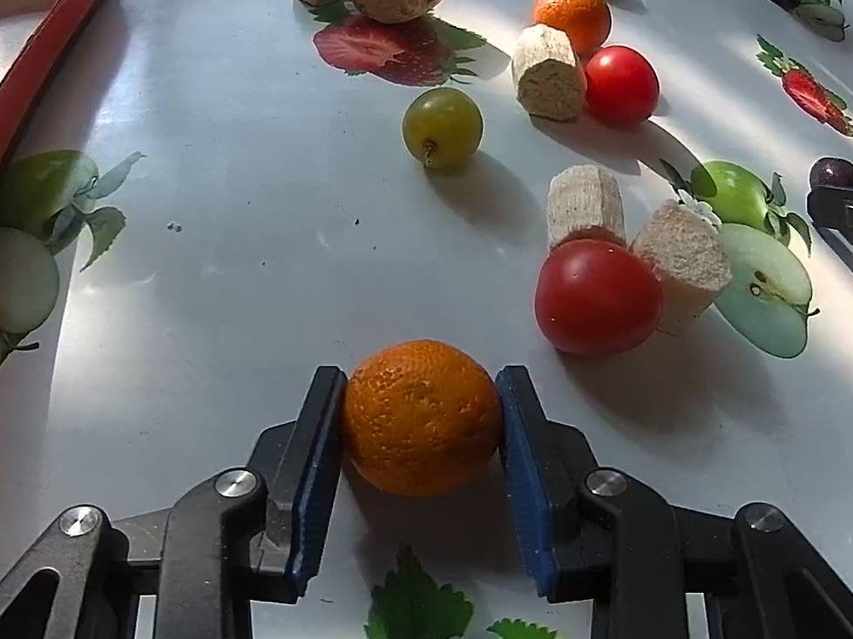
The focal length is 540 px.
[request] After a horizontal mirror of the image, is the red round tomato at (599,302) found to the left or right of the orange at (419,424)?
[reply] left
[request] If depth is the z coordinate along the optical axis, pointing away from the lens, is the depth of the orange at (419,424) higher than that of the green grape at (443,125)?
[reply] no
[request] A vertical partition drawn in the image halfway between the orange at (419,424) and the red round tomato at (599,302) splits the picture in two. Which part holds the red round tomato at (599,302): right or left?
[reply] right
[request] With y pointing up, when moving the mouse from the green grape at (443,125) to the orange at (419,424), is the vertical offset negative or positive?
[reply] negative
